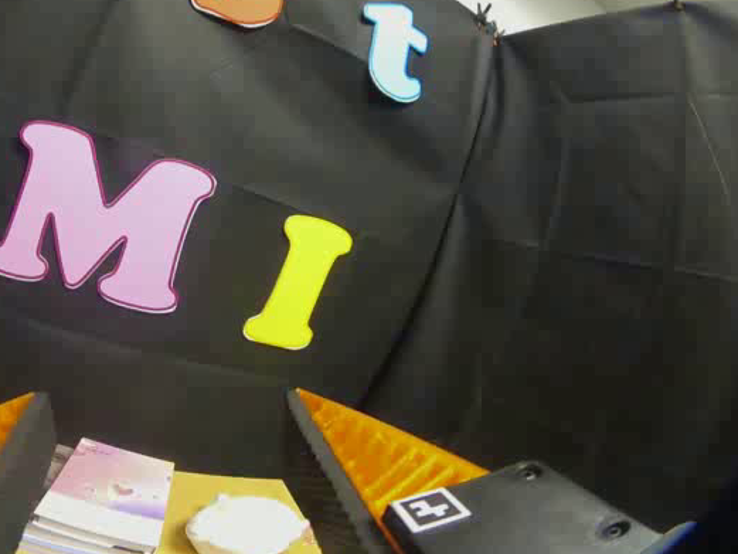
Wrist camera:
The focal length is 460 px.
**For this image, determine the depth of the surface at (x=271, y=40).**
Approx. 85.1 cm

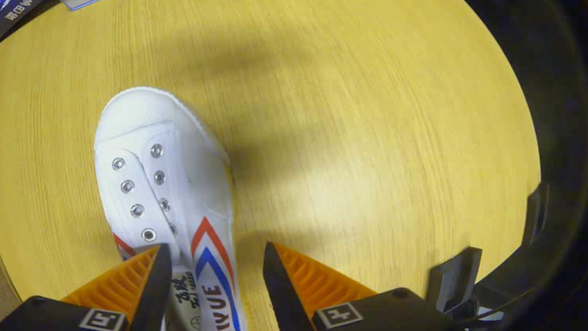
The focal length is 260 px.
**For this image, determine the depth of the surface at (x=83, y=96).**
Approx. 17.5 cm

